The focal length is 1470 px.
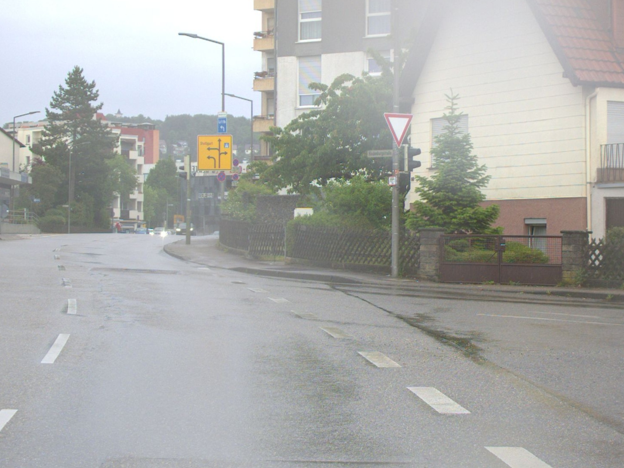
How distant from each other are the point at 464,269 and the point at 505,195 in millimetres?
5389

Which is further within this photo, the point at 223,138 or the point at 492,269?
the point at 223,138

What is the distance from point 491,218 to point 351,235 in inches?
135

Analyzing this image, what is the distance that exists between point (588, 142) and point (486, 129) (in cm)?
400

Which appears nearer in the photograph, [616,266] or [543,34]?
[616,266]

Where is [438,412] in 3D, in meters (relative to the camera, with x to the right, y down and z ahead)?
(0.98, 1.37, 11.40)

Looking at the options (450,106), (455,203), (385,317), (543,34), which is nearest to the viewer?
(385,317)

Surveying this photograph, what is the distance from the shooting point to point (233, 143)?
2456 inches

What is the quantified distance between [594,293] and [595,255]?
212cm

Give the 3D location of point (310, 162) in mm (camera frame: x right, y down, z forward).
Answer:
(-39, -2023, 41867)

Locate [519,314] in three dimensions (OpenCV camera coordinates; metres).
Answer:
(2.98, 1.15, 21.14)

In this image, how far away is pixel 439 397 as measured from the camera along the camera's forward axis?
12.1m

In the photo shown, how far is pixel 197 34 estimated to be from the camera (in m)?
62.6

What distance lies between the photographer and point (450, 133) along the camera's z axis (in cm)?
3795

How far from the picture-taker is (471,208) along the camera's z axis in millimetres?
32065

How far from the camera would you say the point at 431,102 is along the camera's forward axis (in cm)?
3867

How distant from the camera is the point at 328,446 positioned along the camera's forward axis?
32.0ft

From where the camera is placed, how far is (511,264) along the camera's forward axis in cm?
2998

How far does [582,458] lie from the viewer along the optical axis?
9.35 m

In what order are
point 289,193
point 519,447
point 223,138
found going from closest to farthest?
point 519,447 < point 289,193 < point 223,138

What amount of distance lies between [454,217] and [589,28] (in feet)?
18.4

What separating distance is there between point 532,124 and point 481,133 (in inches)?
116

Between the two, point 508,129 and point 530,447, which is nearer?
point 530,447
